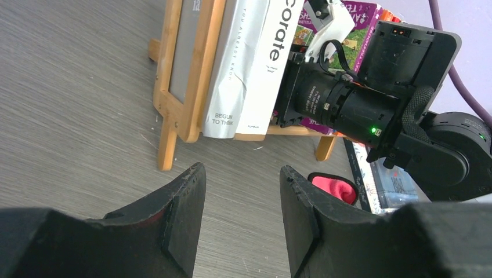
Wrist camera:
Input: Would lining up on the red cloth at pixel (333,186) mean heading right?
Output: yes
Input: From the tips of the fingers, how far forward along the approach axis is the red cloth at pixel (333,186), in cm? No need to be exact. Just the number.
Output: 18
